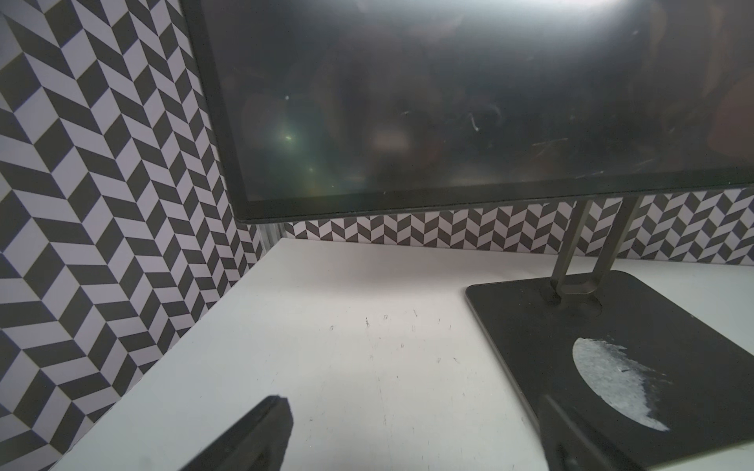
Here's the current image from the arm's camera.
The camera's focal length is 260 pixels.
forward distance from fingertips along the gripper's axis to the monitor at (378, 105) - 6.1 centimetres.
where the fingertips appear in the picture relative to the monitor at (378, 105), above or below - Below.
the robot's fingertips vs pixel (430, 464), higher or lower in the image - Higher.
